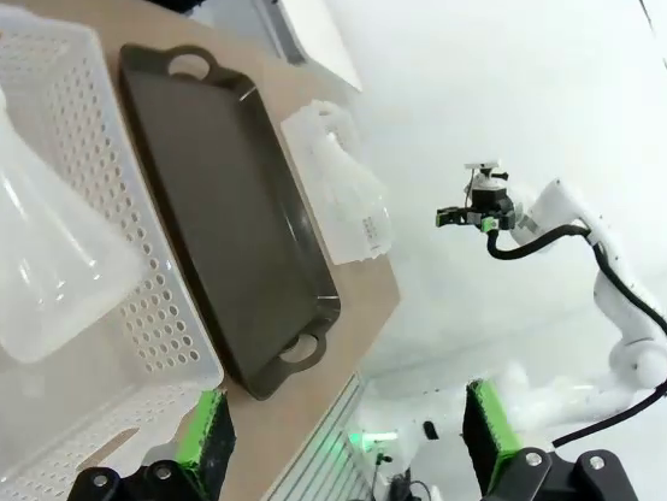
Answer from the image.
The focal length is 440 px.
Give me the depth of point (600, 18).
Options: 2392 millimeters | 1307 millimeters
1307 millimeters
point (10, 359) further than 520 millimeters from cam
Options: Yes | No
No
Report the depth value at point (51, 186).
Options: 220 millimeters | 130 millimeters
220 millimeters
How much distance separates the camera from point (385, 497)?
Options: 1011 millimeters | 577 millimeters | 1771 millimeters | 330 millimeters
1011 millimeters
